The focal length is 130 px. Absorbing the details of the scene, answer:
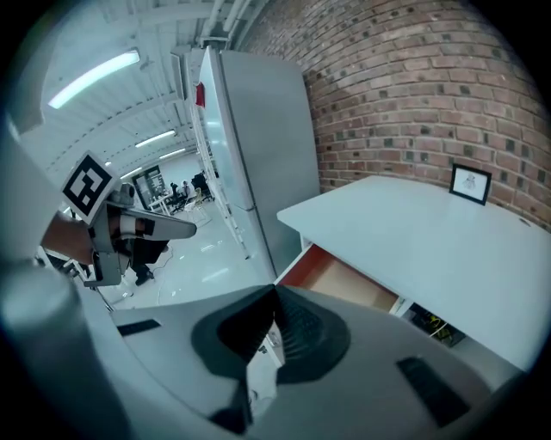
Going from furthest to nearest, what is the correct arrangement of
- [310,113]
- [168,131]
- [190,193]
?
[190,193] → [168,131] → [310,113]

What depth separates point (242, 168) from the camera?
553 mm

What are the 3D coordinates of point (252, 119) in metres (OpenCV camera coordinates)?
(-0.113, -0.468, 0.504)

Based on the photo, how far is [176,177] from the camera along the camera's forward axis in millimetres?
4507

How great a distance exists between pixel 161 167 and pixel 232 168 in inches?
237.34

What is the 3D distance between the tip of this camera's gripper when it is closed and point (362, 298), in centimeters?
35.7

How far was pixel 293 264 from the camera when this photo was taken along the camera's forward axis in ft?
1.313

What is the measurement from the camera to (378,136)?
47.1 centimetres

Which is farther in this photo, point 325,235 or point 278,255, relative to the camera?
point 278,255

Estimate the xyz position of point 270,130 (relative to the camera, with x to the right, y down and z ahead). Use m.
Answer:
(-0.032, -0.453, 0.567)

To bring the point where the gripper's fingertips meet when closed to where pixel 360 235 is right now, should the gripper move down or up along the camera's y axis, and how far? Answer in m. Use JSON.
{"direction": "up", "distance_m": 0.026}

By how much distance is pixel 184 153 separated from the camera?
4.394m

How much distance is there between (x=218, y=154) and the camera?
684mm

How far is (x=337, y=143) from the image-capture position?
2.225ft

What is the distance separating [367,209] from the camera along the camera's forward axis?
0.297m

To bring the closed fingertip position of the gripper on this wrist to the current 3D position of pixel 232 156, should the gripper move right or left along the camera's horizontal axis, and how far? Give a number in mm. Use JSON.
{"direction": "left", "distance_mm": 189}

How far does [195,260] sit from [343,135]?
80.95 inches

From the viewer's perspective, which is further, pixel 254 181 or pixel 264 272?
pixel 264 272

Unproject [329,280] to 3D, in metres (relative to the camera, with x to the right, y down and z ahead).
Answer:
(0.172, 0.196, 0.393)

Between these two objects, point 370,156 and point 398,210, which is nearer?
point 398,210

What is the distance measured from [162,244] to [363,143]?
2.844 feet

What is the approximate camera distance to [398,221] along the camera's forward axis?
226 millimetres

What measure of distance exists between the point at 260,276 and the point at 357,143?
121.7 centimetres

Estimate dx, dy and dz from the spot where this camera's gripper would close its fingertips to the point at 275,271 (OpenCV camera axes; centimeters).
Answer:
(-0.8, 30.1, 76.9)

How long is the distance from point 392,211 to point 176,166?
6496 mm

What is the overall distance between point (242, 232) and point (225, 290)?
0.629 metres

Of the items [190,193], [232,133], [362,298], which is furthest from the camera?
[190,193]
